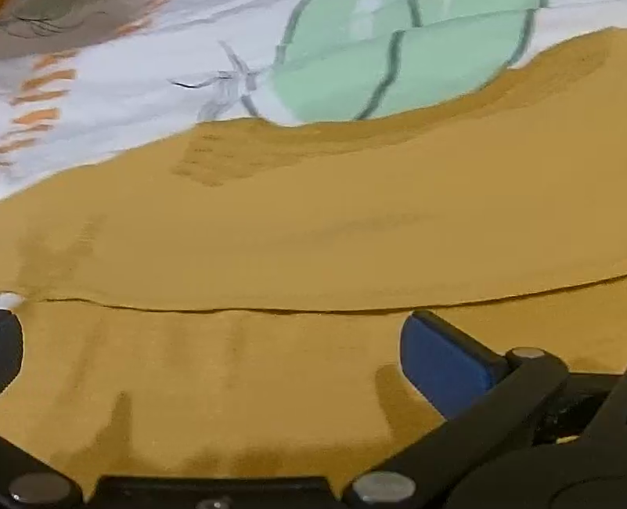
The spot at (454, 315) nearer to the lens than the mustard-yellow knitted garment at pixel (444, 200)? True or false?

True

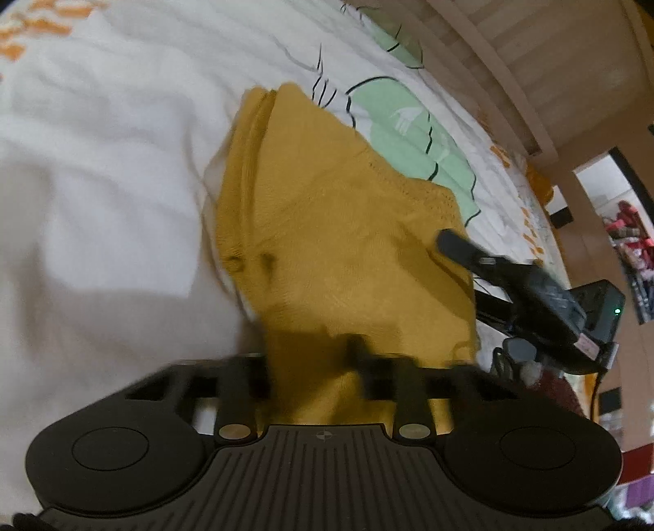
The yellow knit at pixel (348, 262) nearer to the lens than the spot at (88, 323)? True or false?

False

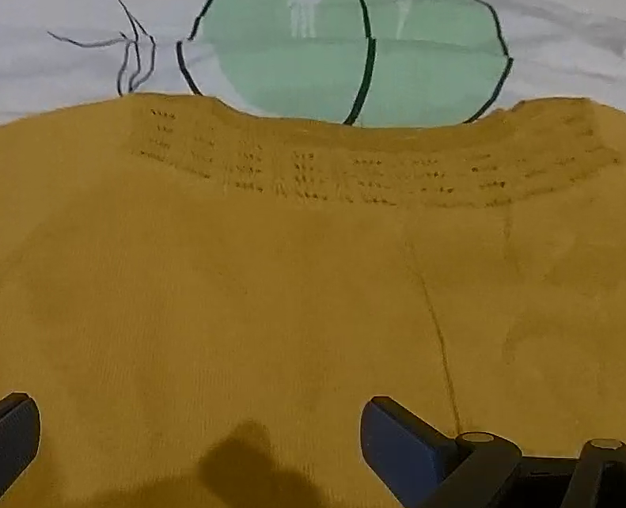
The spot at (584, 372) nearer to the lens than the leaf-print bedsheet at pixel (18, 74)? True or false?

True

